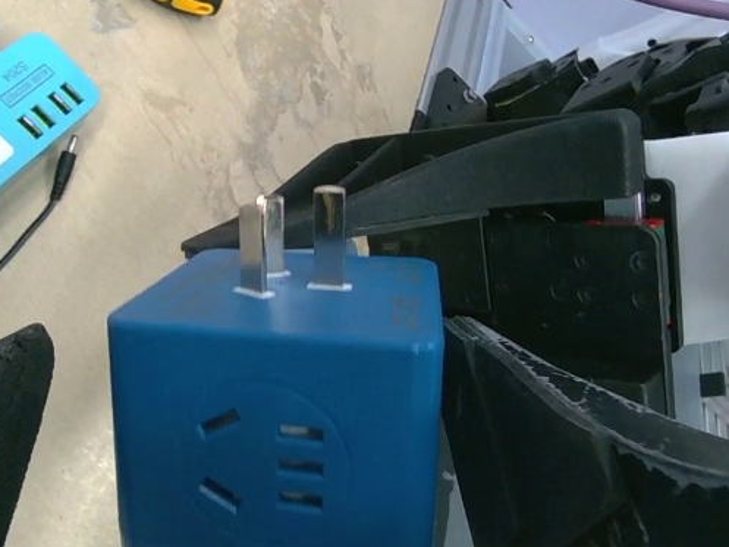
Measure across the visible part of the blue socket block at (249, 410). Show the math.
Physical size ≈ 5.4 cm
Edges: (113, 410), (439, 410)
Size in pixels = 439 − 113 = 326 px
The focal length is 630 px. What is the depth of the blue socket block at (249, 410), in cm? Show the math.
Distance from the camera = focal length × physical size ÷ size in pixels = 630 × 5.4 ÷ 326 = 10.4 cm
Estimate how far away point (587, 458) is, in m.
0.083
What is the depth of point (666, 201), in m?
0.170
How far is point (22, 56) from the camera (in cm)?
31.2
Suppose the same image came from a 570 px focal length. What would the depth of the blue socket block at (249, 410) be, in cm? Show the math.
Distance from the camera = focal length × physical size ÷ size in pixels = 570 × 5.4 ÷ 326 = 9.4 cm
